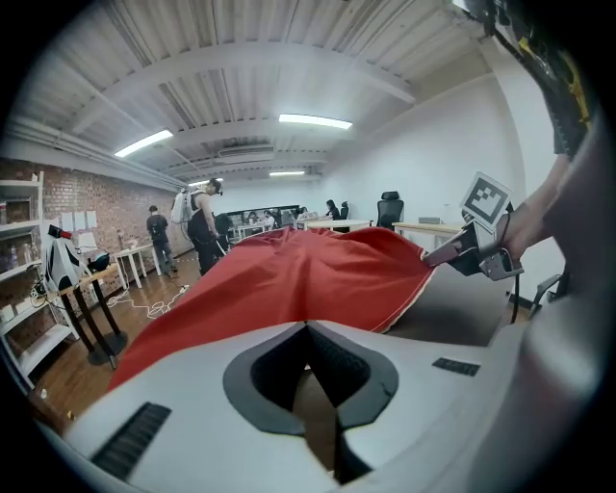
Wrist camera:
<question>Along the optical axis, what's the offset from the spot at pixel column 372, row 168 to the spot at pixel column 335, row 170, in centimetres?</question>
<answer>144cm.</answer>
<question>What's the distance from my viewpoint to the spot at pixel column 403, row 212, in centimetres?</question>
<answer>234cm.</answer>
<question>The spot at pixel column 372, row 168 from the spot at pixel column 277, row 145, distance, in centimetres?</question>
<answer>266cm.</answer>
<question>which is nearer, the spot at pixel column 432, row 167 or the spot at pixel column 387, row 194</question>
<answer>The spot at pixel column 432, row 167.</answer>
<question>Which has the larger depth value, the spot at pixel column 277, row 145 or the spot at pixel column 402, row 163?</question>
<answer>The spot at pixel column 277, row 145.</answer>
